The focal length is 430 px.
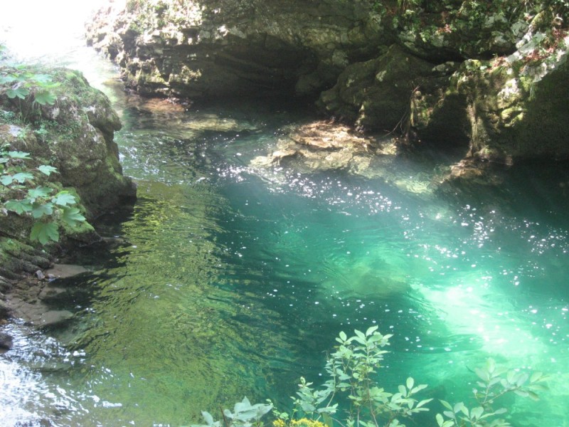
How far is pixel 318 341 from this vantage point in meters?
4.91

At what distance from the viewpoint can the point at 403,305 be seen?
546 centimetres

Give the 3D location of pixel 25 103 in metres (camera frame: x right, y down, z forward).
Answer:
(-3.82, -1.62, 6.31)

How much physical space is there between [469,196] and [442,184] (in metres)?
0.57

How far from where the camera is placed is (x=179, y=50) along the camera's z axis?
12016mm

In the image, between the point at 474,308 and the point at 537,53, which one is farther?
the point at 537,53

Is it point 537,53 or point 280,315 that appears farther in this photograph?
point 537,53

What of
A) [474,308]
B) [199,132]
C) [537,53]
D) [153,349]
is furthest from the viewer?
[199,132]

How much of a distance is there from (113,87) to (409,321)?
12556mm

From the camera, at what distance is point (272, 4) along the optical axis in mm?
10297

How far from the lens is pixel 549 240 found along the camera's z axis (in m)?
6.43

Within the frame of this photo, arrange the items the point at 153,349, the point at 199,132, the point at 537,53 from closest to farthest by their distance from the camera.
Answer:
the point at 153,349, the point at 537,53, the point at 199,132

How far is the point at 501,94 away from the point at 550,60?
86 cm

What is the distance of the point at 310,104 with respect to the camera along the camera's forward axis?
38.1 ft

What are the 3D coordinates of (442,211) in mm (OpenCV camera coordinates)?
(2693, -30, 7293)

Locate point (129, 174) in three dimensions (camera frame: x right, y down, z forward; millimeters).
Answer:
(-3195, -812, 8812)

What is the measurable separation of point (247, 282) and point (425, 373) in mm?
2485

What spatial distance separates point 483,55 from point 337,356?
24.5ft

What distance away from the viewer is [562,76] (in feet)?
23.3

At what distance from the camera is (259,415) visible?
6.83 feet

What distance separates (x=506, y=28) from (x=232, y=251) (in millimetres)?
6413

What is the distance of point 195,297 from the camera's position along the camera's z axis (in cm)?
543
